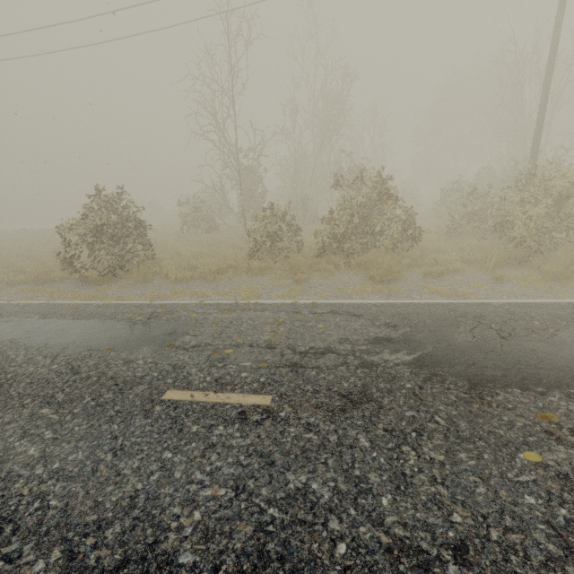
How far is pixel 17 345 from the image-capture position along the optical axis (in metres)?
5.66

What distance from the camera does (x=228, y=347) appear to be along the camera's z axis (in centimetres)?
506

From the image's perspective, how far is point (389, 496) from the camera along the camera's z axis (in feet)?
8.23

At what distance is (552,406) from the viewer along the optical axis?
331 centimetres

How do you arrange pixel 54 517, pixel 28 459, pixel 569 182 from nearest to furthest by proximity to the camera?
1. pixel 54 517
2. pixel 28 459
3. pixel 569 182

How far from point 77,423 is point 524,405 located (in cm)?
538

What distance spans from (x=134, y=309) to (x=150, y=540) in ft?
19.1

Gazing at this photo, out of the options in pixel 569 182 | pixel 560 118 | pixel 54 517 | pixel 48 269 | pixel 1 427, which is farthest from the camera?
pixel 560 118

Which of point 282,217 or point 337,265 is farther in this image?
point 282,217

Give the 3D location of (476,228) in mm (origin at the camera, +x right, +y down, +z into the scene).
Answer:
(8365, -2591, 12656)

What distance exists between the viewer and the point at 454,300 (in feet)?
21.5

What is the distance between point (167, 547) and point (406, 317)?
16.6 feet

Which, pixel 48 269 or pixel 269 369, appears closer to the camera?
pixel 269 369

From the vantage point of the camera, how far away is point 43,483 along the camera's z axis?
2.84 meters

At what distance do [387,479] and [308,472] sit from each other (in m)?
0.73

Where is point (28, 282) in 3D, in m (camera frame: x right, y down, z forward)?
(-10.19, -0.19, 11.30)

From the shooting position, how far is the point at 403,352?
4574mm

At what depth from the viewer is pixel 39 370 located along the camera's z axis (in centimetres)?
474

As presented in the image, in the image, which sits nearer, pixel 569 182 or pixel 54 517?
pixel 54 517

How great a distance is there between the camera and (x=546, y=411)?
325cm

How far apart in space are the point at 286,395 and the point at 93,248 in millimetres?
9326

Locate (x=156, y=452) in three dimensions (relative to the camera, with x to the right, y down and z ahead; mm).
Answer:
(-1408, 1785, 3096)

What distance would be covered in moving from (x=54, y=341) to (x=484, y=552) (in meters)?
7.16
